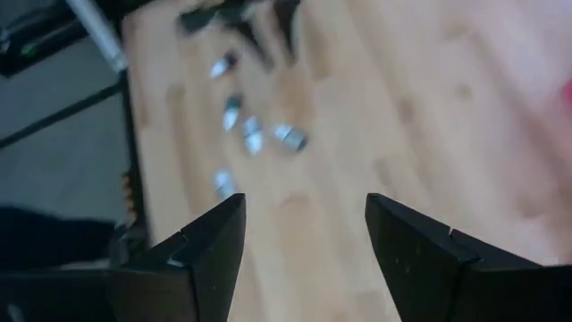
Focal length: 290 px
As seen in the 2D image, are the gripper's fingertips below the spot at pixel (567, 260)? No
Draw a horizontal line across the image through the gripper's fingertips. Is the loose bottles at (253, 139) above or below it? Above
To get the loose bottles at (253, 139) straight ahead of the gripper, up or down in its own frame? Down
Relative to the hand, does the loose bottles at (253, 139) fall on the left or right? Left!
